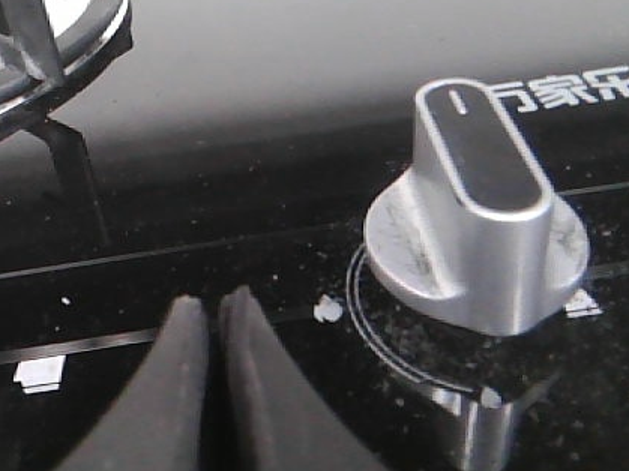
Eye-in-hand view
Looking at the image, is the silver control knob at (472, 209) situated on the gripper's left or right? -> Right
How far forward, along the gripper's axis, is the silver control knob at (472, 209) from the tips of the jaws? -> About 1.8 cm
